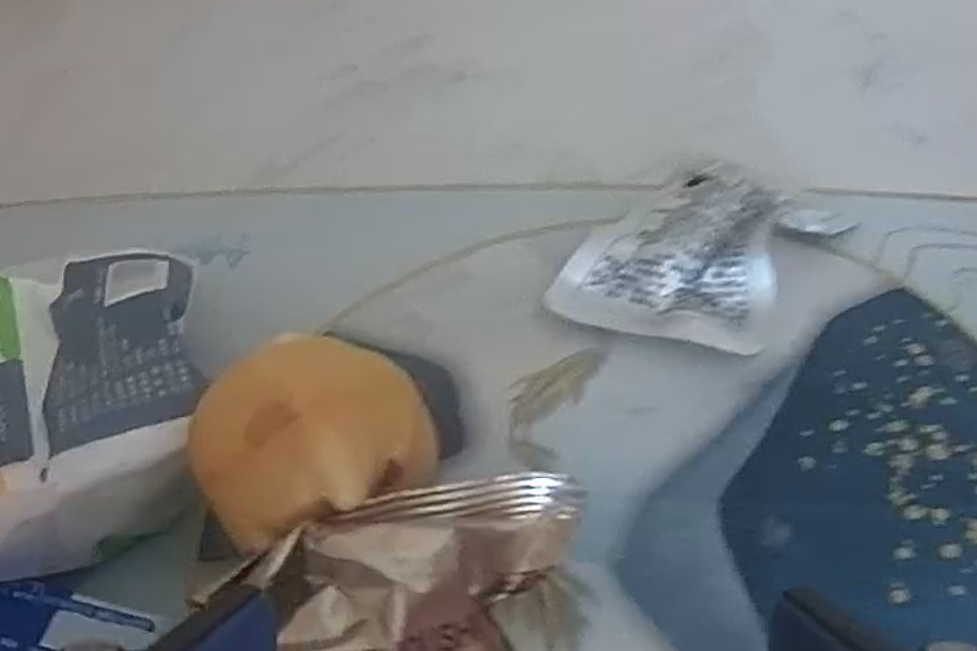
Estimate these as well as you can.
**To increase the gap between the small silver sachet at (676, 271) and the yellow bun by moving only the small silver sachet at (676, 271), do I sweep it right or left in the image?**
right

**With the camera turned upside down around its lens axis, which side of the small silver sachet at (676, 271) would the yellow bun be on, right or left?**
right

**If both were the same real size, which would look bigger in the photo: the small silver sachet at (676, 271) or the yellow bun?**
the yellow bun

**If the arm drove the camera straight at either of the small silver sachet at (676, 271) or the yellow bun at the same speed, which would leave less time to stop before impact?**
the yellow bun

